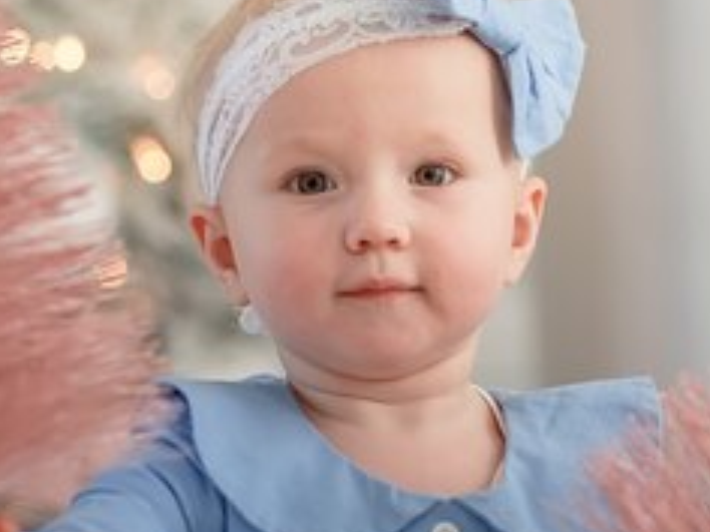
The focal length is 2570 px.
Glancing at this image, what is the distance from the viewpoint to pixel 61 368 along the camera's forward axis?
68 cm

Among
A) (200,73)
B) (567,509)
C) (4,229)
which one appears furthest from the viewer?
(200,73)

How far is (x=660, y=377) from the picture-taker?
1702 mm

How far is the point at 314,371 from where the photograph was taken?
3.20 ft

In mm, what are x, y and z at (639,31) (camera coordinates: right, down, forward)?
(190, -157, 1719)

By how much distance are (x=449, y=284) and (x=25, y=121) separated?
0.93 ft

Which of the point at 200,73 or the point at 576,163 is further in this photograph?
the point at 576,163

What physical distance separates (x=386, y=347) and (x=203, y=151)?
0.12 metres

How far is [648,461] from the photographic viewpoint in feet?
2.58

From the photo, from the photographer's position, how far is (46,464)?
68 cm

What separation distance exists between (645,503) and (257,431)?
0.77ft

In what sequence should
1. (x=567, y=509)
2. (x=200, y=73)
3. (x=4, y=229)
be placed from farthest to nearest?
(x=200, y=73), (x=567, y=509), (x=4, y=229)

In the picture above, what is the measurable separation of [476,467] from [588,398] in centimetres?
6

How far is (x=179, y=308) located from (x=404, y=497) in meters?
1.66

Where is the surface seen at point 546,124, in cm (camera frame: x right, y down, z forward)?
(7, -5, 98)

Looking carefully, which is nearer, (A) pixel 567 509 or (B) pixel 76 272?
(B) pixel 76 272

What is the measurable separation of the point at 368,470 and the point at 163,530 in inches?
3.7

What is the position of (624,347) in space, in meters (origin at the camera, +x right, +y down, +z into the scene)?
(0.19, 0.06, 1.77)

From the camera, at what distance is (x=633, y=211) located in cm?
173

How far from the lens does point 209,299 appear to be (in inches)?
102

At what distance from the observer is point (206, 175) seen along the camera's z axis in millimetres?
1003

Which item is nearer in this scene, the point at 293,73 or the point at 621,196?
the point at 293,73

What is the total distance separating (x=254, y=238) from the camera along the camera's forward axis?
947 mm
